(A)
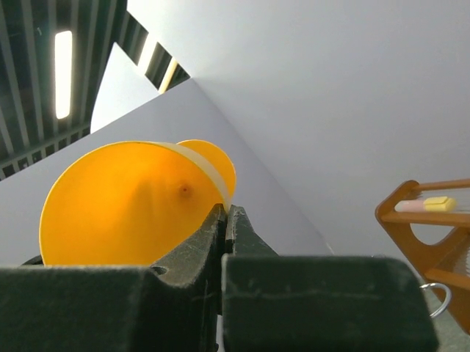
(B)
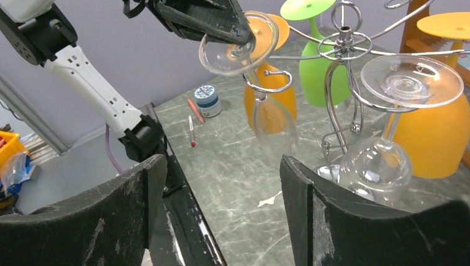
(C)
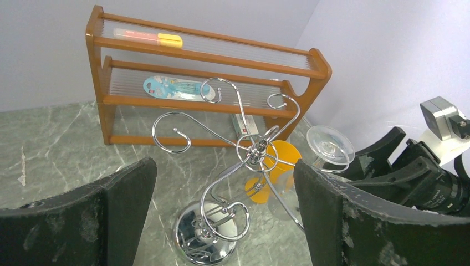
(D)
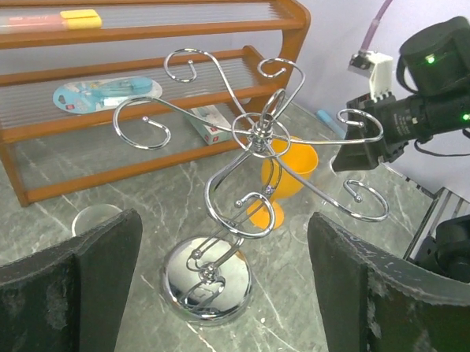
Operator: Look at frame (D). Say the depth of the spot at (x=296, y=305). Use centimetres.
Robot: 54.9 centimeters
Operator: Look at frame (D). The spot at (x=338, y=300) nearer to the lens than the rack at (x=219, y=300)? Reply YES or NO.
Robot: YES
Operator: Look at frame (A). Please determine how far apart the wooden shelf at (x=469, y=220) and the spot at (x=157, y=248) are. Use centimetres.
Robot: 39.7 centimeters
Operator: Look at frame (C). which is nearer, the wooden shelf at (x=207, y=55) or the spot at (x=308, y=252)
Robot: The wooden shelf at (x=207, y=55)
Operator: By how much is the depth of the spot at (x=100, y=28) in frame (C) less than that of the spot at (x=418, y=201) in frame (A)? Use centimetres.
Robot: 9.7 centimeters
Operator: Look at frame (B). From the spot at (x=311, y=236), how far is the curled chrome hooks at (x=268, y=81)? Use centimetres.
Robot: 19.2 centimeters
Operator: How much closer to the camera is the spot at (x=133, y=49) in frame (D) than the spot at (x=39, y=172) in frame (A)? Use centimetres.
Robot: 11.7 centimeters
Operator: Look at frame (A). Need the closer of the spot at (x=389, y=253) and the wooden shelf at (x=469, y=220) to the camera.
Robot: The wooden shelf at (x=469, y=220)
